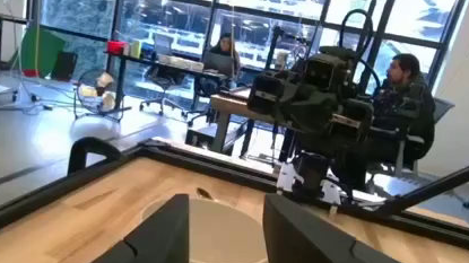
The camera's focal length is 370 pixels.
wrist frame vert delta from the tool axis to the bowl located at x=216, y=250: Down by 22.3 centimeters.
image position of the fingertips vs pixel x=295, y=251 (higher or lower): Higher.
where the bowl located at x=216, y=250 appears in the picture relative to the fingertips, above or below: Below.
